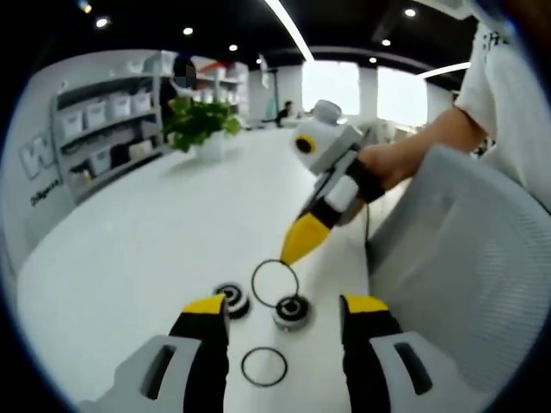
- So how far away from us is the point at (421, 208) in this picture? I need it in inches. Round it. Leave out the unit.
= 7
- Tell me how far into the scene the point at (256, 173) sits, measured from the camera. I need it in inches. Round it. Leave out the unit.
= 22
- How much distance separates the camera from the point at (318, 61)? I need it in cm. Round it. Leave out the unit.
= 367
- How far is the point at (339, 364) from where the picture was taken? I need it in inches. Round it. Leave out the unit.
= 5
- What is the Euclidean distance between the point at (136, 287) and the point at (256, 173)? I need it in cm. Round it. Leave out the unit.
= 47
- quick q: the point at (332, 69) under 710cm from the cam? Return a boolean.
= True
